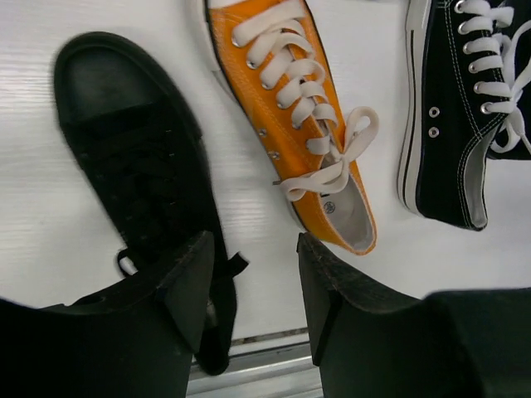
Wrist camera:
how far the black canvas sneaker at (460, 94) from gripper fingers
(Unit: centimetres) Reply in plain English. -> Around 22.8 cm to the black canvas sneaker at (460, 94).
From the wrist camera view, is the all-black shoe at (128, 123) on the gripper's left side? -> yes
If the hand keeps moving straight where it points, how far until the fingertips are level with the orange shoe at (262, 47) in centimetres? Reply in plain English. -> About 13.2 cm along the axis.
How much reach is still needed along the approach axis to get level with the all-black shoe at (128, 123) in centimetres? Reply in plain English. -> Roughly 8.8 cm ahead of the tips.
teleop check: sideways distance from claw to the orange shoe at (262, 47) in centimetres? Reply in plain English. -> Estimate: 0.3 cm right.
